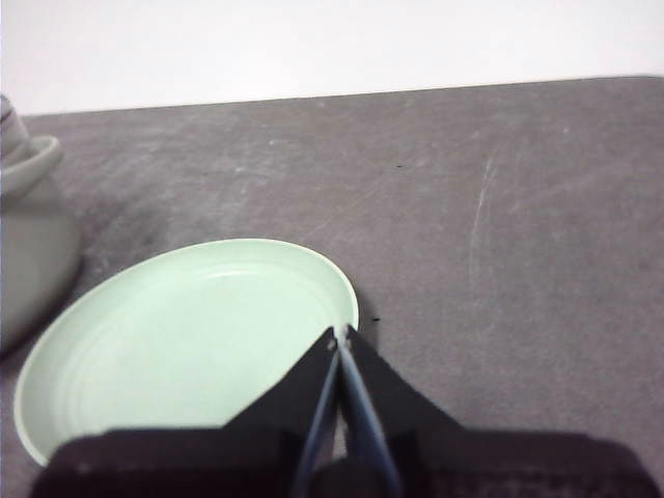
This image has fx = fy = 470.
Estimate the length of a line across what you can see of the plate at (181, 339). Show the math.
Real size ≈ 20.1 cm
Opposite edges: (20, 376), (356, 302)
Apparent size = √((356 − 20)² + (376 − 302)²) = 344 px
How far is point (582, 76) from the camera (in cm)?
71.3
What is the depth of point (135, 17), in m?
0.759
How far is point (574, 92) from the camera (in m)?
0.657
